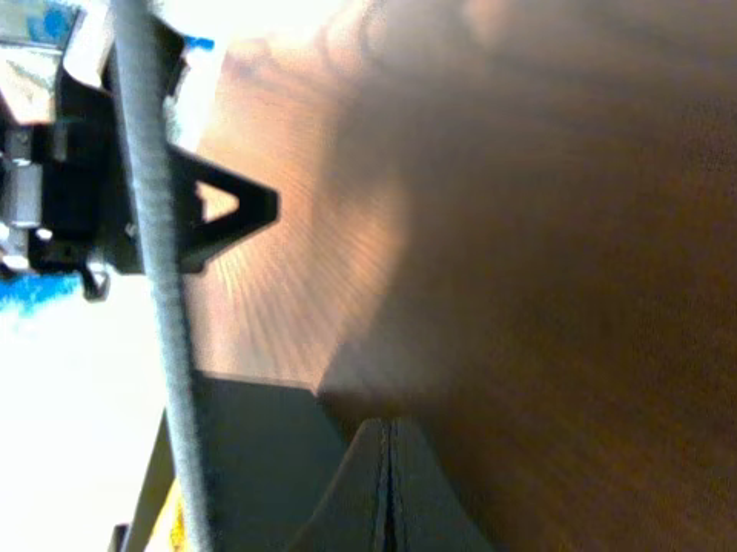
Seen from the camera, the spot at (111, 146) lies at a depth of 0.23 m.
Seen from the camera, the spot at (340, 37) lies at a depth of 0.36 m.
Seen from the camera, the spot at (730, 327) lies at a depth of 0.11 m.
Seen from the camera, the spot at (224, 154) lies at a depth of 0.62 m.
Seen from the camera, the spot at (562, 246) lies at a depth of 0.15 m.
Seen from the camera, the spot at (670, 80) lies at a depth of 0.13 m.
